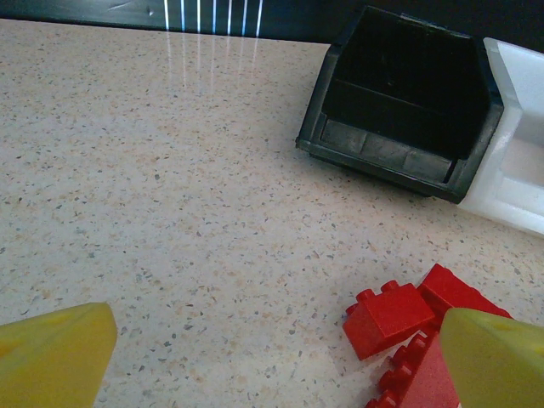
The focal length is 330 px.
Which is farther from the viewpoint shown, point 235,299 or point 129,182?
point 129,182

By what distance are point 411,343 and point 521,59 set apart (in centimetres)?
29.2

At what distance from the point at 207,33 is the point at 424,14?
11.57 inches

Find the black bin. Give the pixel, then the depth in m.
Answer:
(399, 102), 0.347 m

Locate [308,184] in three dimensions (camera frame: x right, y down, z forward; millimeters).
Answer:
(27, -14, 248)

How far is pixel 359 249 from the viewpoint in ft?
0.708

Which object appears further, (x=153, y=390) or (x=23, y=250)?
(x=23, y=250)

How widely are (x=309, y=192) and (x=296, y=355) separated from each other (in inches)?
4.58

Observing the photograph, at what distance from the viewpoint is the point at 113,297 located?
169 millimetres

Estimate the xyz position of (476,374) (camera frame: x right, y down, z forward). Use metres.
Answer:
(0.049, 0.041, 0.078)

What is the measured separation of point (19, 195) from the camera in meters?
0.202

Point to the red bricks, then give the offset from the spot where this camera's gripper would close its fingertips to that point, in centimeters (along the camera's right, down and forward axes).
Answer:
(391, 315), offset (5.4, 1.8, 6.0)

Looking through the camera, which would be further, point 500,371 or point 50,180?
point 50,180

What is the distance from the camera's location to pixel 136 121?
26.6 centimetres

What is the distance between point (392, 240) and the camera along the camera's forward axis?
0.225 meters

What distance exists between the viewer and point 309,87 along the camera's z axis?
349 millimetres

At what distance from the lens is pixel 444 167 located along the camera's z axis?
0.732ft

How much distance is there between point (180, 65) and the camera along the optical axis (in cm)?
33.9

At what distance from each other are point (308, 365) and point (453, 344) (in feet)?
0.299
